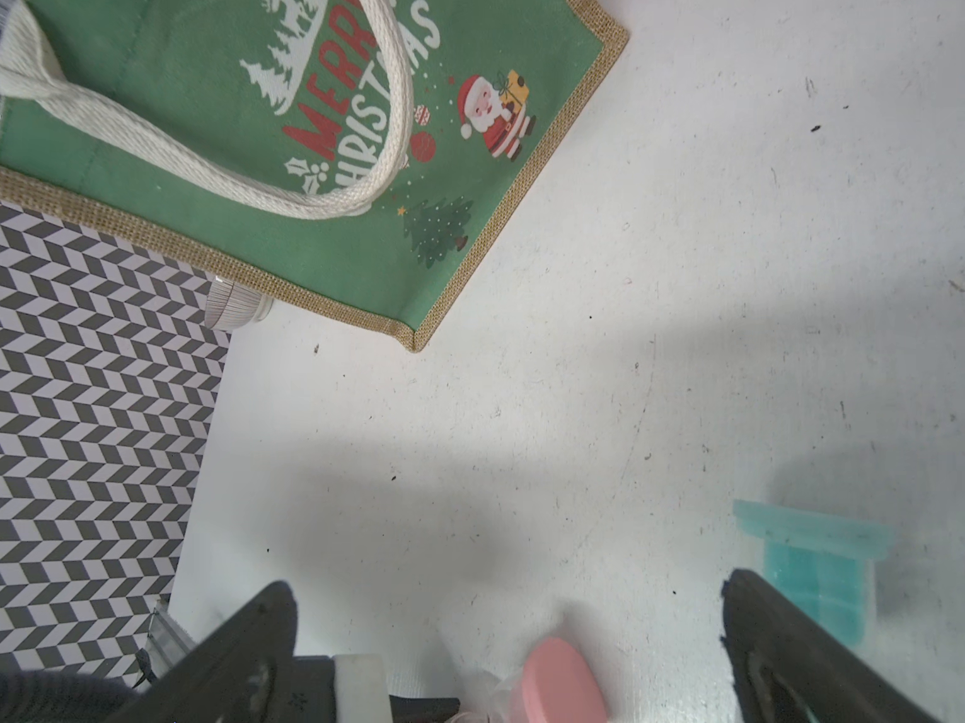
* **gripper tip distance to the canvas bag near [215, 99] (centimetres):** 22.8
* **the teal hourglass near [817, 557] depth (from camera) (centimetres):** 13.8
* **the teal hourglass near [817, 557] left/right from fingers (centimetres):** right: 10.7
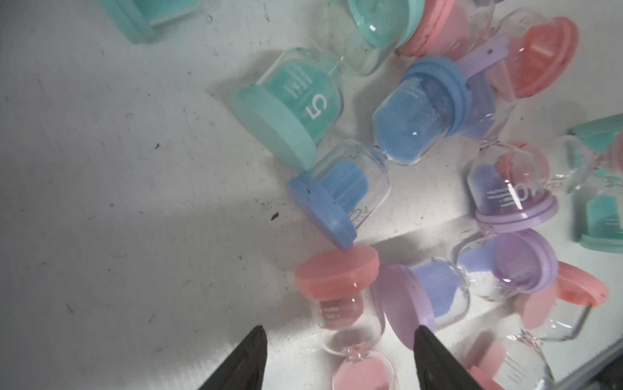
* **gripper tip distance to the blue hourglass near [340, 192] (centimetres):** 5.7
* **the purple hourglass near [431, 294] depth (from camera) (centimetres):** 11.5
* **the purple hourglass near [431, 294] left/right from fingers (centimetres):** right: 5.7
